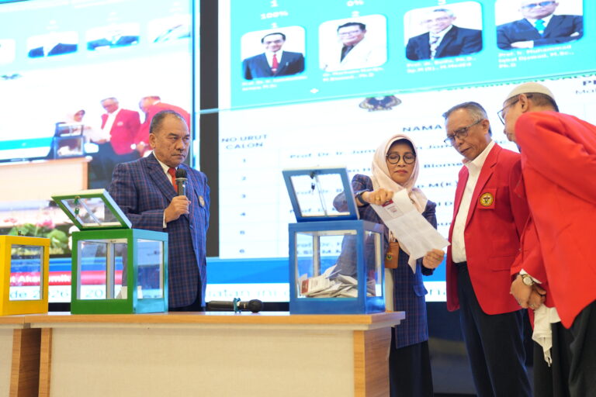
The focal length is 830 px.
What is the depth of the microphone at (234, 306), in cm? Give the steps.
Opposite edges: (205, 304), (263, 305)
Physical span across the line of sight ≈ 21.9 cm
Apparent span = √((263 − 205)² + (305 − 304)²) = 58 px
Depth = focal length × physical span ÷ apparent span = 830 × 21.9 ÷ 58 = 313.4 cm
